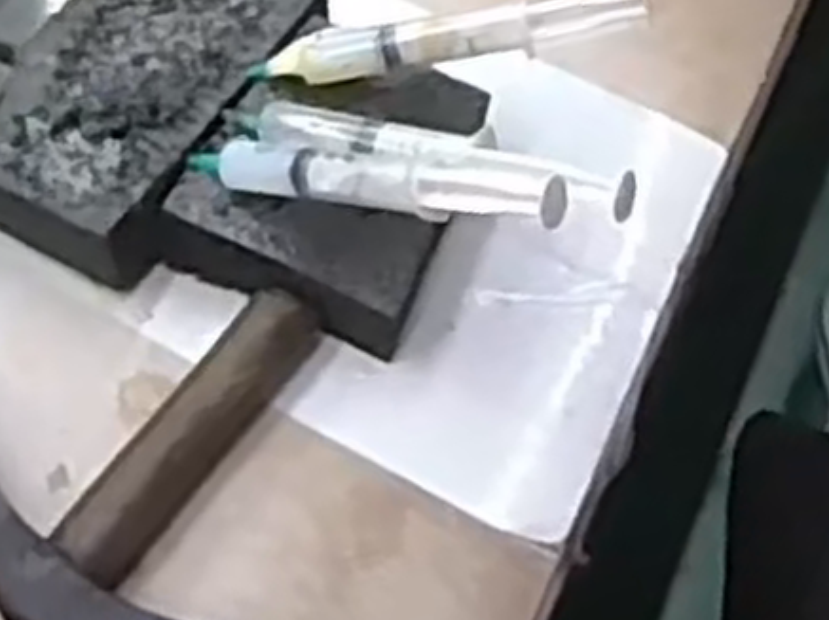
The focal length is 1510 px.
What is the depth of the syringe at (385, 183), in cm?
47.6
